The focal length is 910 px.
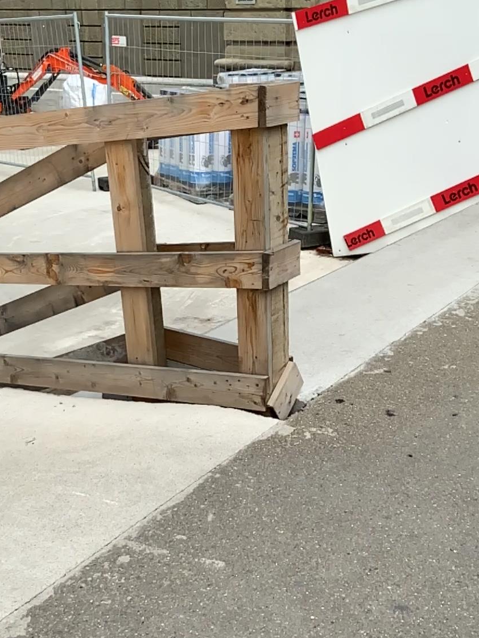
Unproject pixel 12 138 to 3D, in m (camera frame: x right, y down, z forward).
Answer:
(-0.86, -0.68, 3.46)

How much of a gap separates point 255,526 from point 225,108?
1.32 meters

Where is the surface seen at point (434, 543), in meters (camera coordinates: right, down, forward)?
(0.53, 0.61, 2.43)

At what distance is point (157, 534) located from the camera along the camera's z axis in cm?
246

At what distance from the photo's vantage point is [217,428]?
3.09 metres

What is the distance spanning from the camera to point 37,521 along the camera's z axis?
254 centimetres

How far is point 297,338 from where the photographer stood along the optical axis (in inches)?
151

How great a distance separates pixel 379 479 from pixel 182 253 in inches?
40.8

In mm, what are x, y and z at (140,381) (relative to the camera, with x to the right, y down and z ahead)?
(-373, 234, 3399)

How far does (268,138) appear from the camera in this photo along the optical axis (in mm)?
2918

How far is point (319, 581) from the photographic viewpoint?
227 centimetres

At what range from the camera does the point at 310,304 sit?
4.27 m

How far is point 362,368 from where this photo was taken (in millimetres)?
3534

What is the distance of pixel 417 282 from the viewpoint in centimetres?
458
